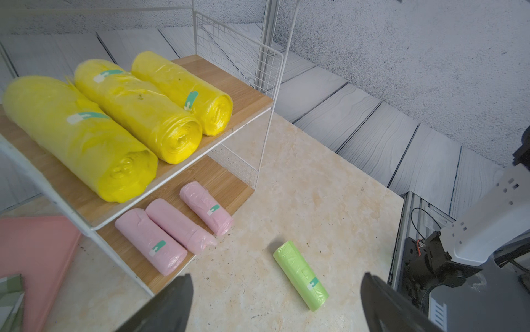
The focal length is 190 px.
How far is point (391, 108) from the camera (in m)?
0.60
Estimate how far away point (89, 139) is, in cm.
14.6
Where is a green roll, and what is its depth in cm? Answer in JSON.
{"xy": [288, 256], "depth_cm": 38.7}
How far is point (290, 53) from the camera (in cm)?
67.4
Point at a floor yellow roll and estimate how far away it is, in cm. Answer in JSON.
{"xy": [131, 100], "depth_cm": 18.3}
